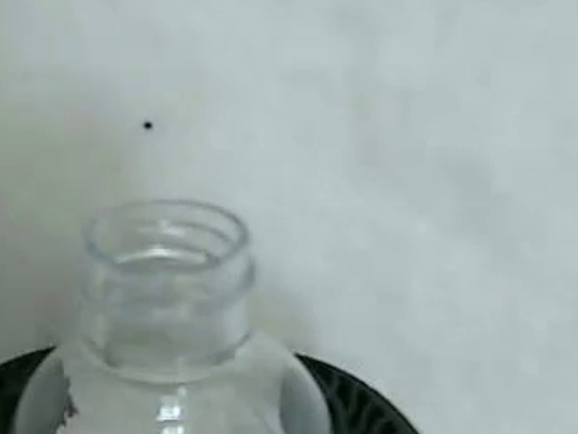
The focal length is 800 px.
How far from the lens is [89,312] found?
0.390ft

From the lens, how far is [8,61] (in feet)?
0.347

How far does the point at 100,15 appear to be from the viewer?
105 millimetres

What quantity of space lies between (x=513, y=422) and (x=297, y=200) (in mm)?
52

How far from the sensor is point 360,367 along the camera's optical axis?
0.126m

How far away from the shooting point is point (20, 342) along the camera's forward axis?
4.74 inches

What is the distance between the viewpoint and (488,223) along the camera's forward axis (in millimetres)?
119

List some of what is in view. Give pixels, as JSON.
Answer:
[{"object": "clear bottle", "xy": [168, 281]}]

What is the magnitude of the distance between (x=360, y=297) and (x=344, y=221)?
0.041 feet

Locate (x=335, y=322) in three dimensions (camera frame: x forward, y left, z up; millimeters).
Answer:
(123, -7, -16)

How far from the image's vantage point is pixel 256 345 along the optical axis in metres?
0.124

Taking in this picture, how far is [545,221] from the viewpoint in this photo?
12.0 centimetres

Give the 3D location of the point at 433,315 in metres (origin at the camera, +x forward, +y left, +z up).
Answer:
(0.124, -0.022, -0.015)

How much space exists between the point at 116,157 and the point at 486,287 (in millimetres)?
57

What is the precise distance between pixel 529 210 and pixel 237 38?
0.156 ft
